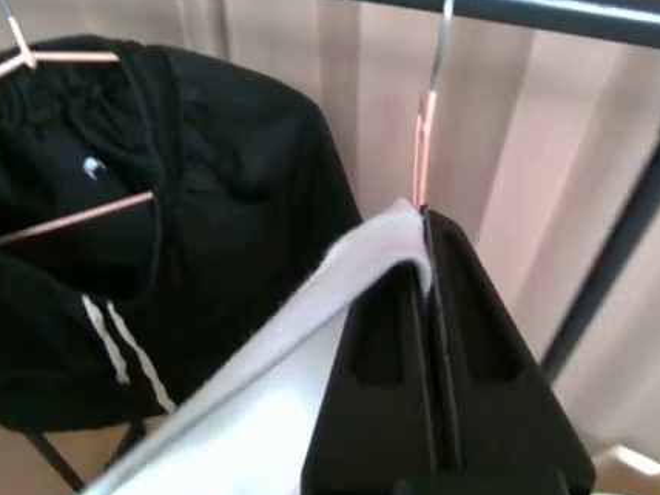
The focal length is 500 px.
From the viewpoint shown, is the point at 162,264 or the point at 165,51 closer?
the point at 165,51

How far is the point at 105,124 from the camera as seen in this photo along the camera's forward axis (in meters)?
0.422

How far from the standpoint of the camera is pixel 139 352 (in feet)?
1.636

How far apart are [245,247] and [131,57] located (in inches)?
7.85

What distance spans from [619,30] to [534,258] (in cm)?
69.4

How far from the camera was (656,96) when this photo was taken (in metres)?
0.601

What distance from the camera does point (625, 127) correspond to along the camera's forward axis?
0.651m

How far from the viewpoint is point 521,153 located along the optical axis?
69.9 centimetres

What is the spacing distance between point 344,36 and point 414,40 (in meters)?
0.093

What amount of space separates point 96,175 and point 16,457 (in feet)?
3.739

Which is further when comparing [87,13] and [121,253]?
[87,13]

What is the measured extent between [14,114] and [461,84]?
20.63 inches

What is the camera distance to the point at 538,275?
2.871 feet

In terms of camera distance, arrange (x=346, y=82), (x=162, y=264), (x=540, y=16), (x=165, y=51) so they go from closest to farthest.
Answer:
(x=540, y=16) < (x=165, y=51) < (x=162, y=264) < (x=346, y=82)

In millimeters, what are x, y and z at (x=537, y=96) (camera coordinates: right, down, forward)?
(276, -201, 645)

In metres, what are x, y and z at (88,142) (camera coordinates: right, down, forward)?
(-0.193, -0.085, 0.427)

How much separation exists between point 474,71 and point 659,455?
3.408 ft

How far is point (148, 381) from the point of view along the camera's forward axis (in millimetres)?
532

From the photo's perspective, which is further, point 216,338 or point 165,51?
point 216,338

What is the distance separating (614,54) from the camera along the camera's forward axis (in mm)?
595

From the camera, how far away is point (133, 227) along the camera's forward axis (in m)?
0.456

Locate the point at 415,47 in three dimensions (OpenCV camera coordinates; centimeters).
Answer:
(11.6, -26.7, 66.4)

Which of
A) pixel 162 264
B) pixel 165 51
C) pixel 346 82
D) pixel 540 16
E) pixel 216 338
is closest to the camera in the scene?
pixel 540 16
